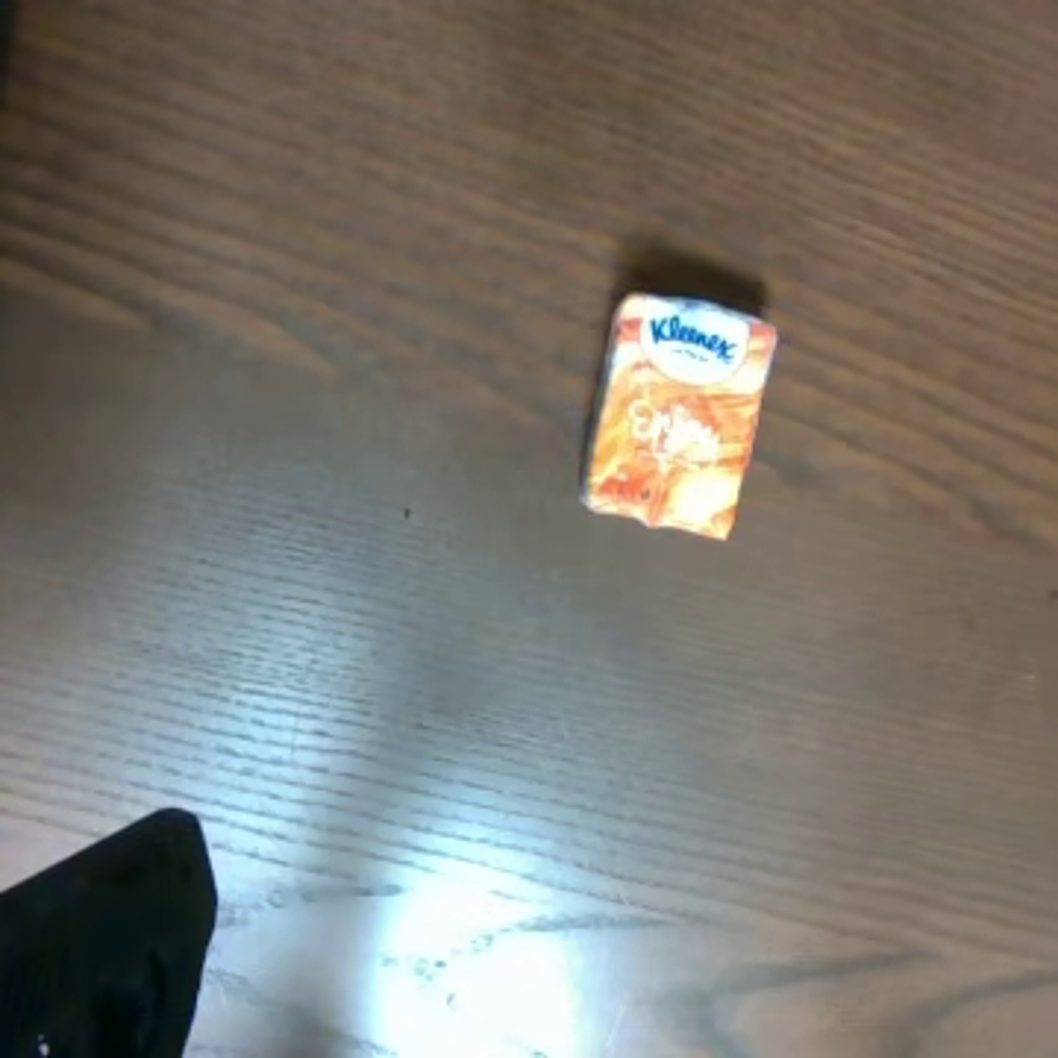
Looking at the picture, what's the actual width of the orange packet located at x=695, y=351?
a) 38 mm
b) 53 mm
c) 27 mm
b
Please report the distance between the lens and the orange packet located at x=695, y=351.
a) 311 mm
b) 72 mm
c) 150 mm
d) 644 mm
a
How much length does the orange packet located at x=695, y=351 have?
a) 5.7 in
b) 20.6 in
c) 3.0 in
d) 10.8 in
c
